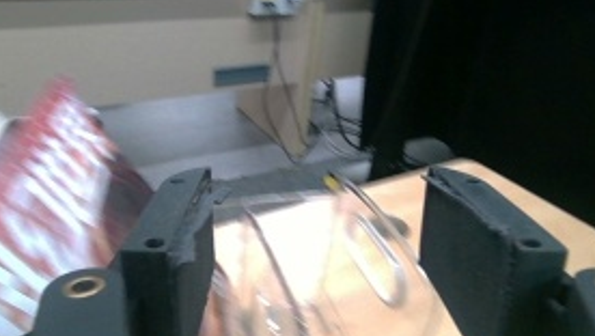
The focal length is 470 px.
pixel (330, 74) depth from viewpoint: 1.82 meters
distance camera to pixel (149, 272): 0.07 meters
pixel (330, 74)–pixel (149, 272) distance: 1.80 meters
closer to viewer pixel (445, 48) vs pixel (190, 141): Pixel (445, 48)
